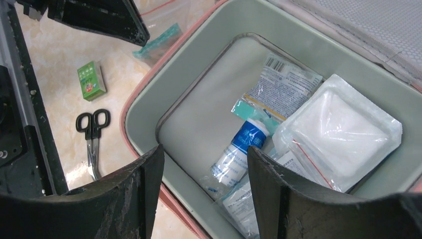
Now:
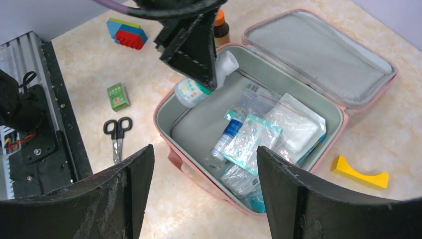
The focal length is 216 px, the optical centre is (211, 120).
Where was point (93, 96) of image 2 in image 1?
[64, 80]
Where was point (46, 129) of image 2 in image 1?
[11, 125]
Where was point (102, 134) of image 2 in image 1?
[75, 131]
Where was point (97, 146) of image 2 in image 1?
[70, 148]
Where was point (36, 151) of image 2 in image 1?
[1, 154]
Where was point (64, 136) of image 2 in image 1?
[37, 131]
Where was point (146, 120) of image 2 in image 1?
hidden
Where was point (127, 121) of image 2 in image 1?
[103, 115]
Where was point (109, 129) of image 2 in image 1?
[83, 126]
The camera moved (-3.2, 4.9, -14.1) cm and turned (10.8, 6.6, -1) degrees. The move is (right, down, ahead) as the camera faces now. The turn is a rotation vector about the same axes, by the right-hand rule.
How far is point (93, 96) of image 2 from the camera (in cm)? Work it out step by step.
In image 1: (64, 80)
Lens distortion: small
Corrected for the turn = (64, 80) rotated by (-10.8, -6.6, 1) degrees = (28, 117)
Shift in x = 28 − 93 = -65 px
Pixels from centre = 28 − 211 = -183 px
Depth = (focal length × move right − pixels from centre × move ahead) ÷ shift = (216 × (-3.2) − (-183) × (-14.1)) ÷ (-65) = (-691.2 − 2580.3) ÷ (-65) = -3271.5 ÷ (-65) = 50.3 cm
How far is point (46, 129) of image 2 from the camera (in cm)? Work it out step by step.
In image 1: (11, 125)
Lens distortion: small
Corrected for the turn = (11, 125) rotated by (-10.8, -6.6, 1) degrees = (-47, 166)
Shift in x = -47 − 46 = -93 px
Pixels from centre = -47 − 211 = -258 px
Depth = (focal length × move right − pixels from centre × move ahead) ÷ shift = (216 × (-3.2) − (-258) × (-14.1)) ÷ (-93) = (-691.2 − 3637.8) ÷ (-93) = -4329 ÷ (-93) = 46.5 cm
